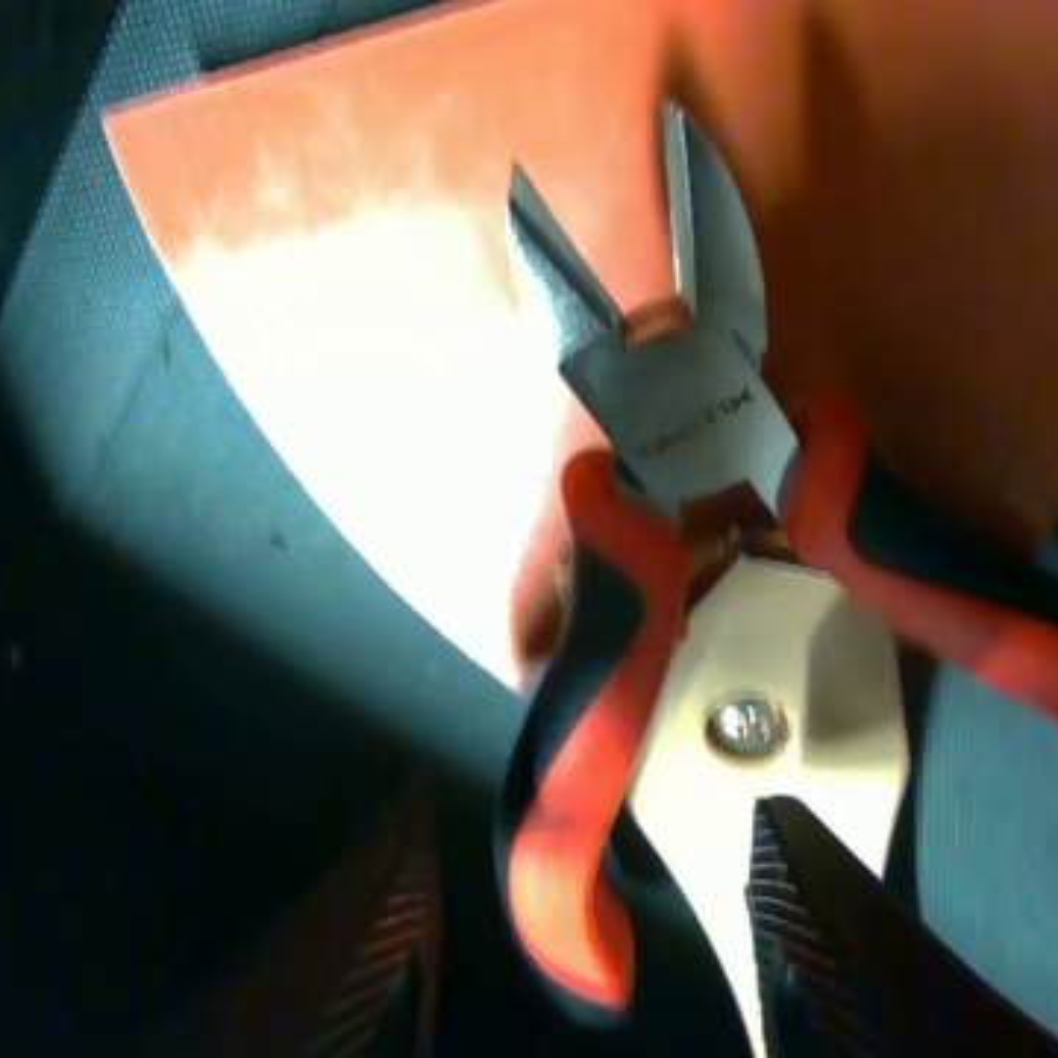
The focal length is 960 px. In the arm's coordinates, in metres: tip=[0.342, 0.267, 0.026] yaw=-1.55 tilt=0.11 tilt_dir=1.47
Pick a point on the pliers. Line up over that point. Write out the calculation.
Pliers: pixel (662, 368)
Spot straight below the gripper: (593, 846)
Error right in the picture ≈ 0.005 m
Error up in the picture ≈ 0.048 m
Picture right, in the arm's axes = (cos(yaw), sin(yaw)) = (cos(-1.55), sin(-1.55)) = (0.021, -1.000)
Picture up, in the arm's axes = (-sin(yaw), cos(yaw)) = (1.000, 0.021)
Move = error right × picture right + error up × picture up = 0.005 × (0.021, -1.000) + 0.048 × (1.000, 0.021) = (0.048, -0.004) m
New position = tip + move = (0.342, 0.267) + (0.048, -0.004) = (0.390, 0.263) m
Distance to move = √(0.048² + (-0.004)²) = 0.048 m
Lined up before moving (within 0.02 m)? 0.048 ≥ 0.02, so no
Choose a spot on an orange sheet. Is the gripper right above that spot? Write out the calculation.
Orange sheet: pixel (956, 136)
Spot straight below the gripper: (593, 846)
Error right in the picture ≈ 0.029 m
Error up in the picture ≈ 0.068 m
Picture right, in the arm's axes = (cos(yaw), sin(yaw)) = (cos(-1.55), sin(-1.55)) = (0.021, -1.000)
Picture up, in the arm's axes = (-sin(yaw), cos(yaw)) = (1.000, 0.021)
Move = error right × picture right + error up × picture up = 0.029 × (0.021, -1.000) + 0.068 × (1.000, 0.021) = (0.069, -0.028) m
New position = tip + move = (0.342, 0.267) + (0.069, -0.028) = (0.411, 0.239) m
Distance to move = √(0.069² + (-0.028)²) = 0.074 m
Lined up (within 0.02 m)? 0.074 ≥ 0.02, so no
